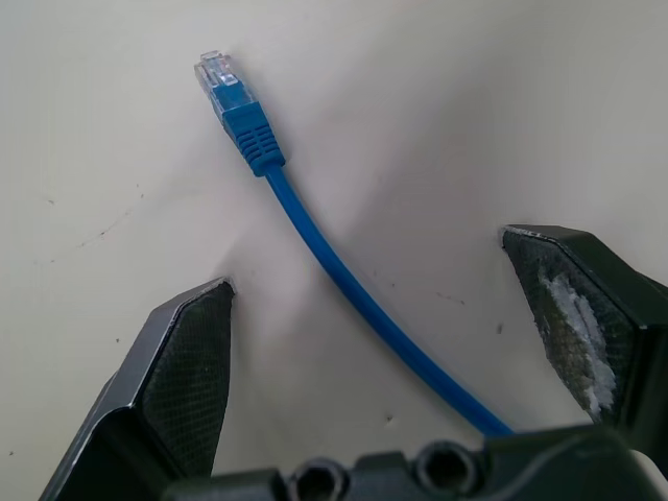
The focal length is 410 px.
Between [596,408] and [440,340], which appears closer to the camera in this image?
[596,408]

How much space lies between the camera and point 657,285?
0.216 ft

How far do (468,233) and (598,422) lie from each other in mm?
51

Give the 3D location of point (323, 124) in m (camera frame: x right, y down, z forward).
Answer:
(-0.002, -0.036, 0.117)

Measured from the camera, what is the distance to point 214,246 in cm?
10.9

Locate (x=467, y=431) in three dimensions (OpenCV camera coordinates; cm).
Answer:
(3.2, 4.2, 9.4)

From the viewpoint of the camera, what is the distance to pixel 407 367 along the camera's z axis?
99 millimetres

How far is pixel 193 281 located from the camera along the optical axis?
0.107 meters

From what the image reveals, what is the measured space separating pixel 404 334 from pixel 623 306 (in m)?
0.047

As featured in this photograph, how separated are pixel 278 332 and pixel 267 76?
7.5cm

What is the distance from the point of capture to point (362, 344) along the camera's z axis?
3.96 inches

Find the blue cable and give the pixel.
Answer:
(314, 235)

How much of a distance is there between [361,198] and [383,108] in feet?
0.094

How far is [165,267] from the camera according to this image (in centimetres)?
10.9

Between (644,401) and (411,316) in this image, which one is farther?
(411,316)

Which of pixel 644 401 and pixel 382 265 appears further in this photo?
pixel 382 265

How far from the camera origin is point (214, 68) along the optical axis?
11.9 centimetres

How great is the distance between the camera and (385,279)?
10.4cm
